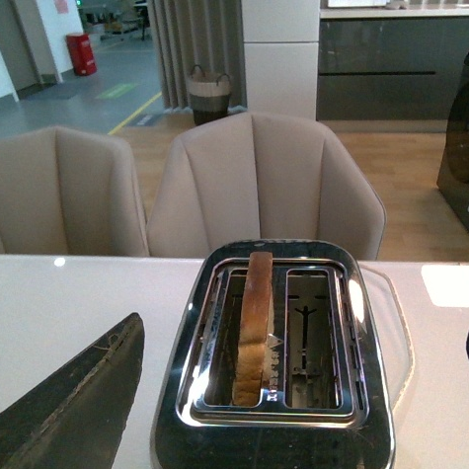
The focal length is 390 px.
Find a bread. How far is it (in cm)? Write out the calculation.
Pixel: (252, 326)
Edges: (240, 327), (267, 330)
Apparent size = √((267 − 240)² + (330 − 327)²) = 27 px
Physical size ≈ 2.0 cm
Depth = focal length × physical size / apparent size = 390 × 2.0 / 27 = 28.9 cm
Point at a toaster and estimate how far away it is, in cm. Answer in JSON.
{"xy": [273, 448], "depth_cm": 22.5}
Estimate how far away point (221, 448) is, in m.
0.227
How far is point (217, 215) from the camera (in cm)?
87.3
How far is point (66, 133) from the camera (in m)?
0.846
